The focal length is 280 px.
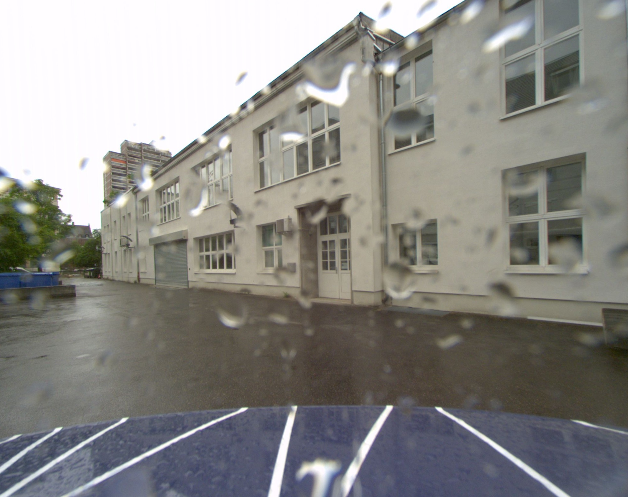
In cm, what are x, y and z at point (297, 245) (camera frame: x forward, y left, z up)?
(1104, 69, 11)

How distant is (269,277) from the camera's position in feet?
38.9

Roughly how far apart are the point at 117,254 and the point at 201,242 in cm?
2049

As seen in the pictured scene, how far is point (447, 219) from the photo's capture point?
7700mm

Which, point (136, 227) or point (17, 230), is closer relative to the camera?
point (17, 230)

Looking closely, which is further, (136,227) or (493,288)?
(136,227)

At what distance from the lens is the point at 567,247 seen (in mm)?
9334

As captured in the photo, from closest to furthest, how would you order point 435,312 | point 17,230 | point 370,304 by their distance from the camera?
point 435,312
point 370,304
point 17,230

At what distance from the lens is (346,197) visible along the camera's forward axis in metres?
9.21

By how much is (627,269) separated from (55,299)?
1907 cm

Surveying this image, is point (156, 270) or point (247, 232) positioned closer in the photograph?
point (247, 232)

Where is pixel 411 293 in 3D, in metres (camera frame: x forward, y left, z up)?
(8.30, -2.79, -1.31)

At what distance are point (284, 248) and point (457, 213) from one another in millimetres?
6127

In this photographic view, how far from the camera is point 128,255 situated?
2694cm

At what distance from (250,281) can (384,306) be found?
6418 millimetres

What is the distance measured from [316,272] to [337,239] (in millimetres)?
1556

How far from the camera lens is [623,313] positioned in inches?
222

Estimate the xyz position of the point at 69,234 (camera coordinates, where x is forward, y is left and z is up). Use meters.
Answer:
(43.27, 39.68, 2.30)

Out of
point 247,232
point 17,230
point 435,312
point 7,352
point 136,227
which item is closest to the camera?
point 7,352

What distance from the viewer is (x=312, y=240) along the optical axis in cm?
1095

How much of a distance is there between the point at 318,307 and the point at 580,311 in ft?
20.6

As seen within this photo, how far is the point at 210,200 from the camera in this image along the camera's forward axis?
16.2 metres

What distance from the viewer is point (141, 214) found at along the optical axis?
2479cm
